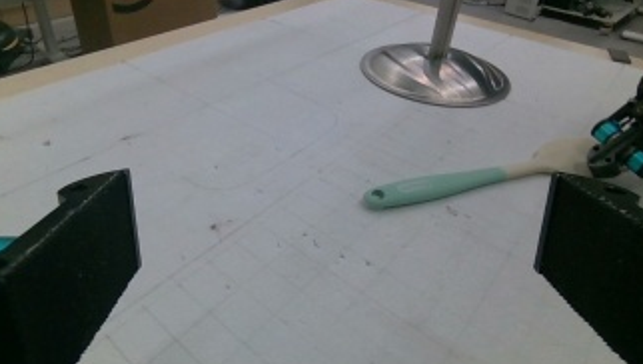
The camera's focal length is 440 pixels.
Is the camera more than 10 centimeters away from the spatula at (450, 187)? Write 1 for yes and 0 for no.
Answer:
1
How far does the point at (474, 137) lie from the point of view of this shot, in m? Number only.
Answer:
0.360
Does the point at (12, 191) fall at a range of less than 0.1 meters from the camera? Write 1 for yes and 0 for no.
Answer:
0
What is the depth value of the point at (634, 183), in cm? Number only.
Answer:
32.9
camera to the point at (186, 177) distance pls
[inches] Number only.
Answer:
11.3
